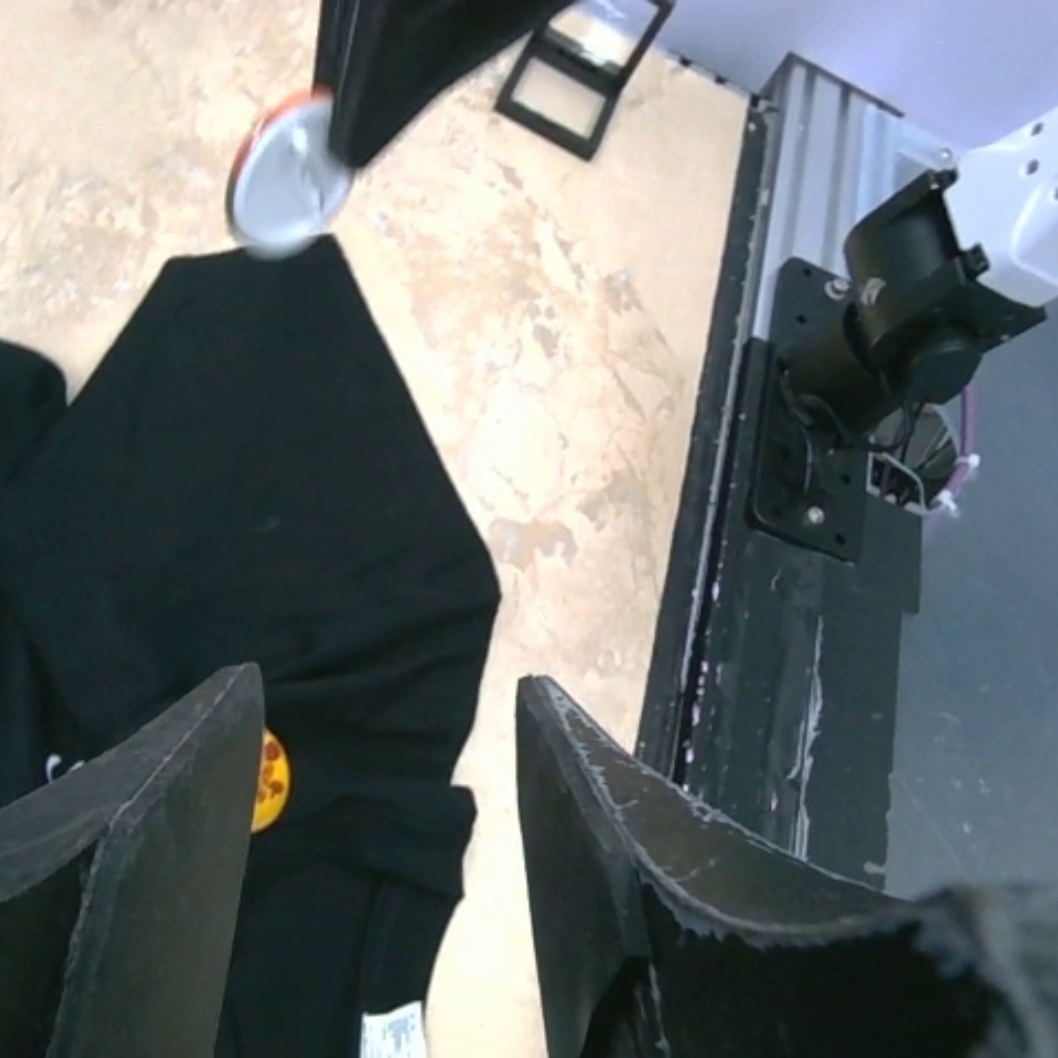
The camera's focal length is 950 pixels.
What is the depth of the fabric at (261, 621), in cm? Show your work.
Actual size ≈ 31.0 cm
Edge pixels: (122, 334), (430, 969)
Size in the image = √((430 - 122)² + (969 - 334)²) = 706 px
Distance from the camera = focal length · actual size / size in the image = 950 · 31.0 / 706 = 41.7 cm
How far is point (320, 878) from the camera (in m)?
0.384
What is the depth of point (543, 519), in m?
0.487
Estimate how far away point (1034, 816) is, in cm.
49.8
